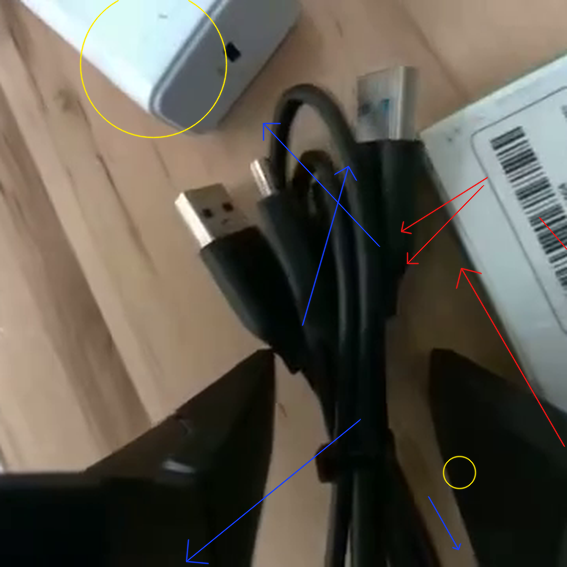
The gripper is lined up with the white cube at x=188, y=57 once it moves three centimetres left and six centimetres up.
